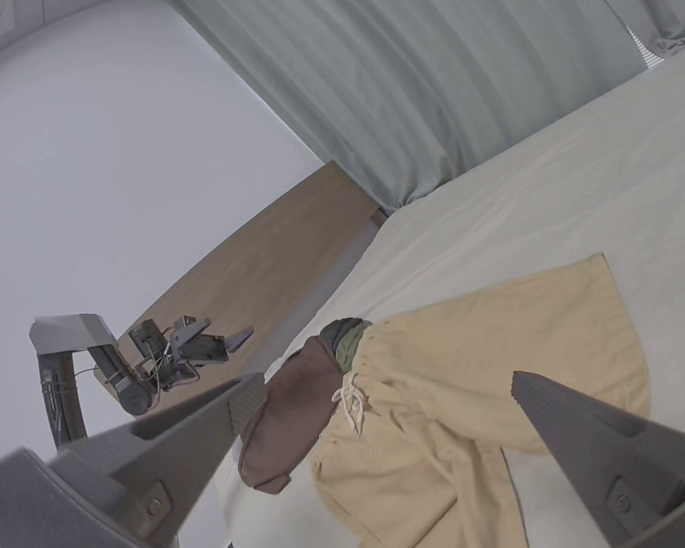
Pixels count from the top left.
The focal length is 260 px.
Q1. Estimate the true distance between pixel (471, 323) and pixel (393, 167).
A1. I get 111.6 centimetres.

Q2. What depth would a depth sensor at the camera report for pixel (313, 47)?
A2. 101.6 centimetres from the camera.

Q3. From where this photo was taken, how far away is pixel (471, 323)?
A3. The depth is 38.1 centimetres.

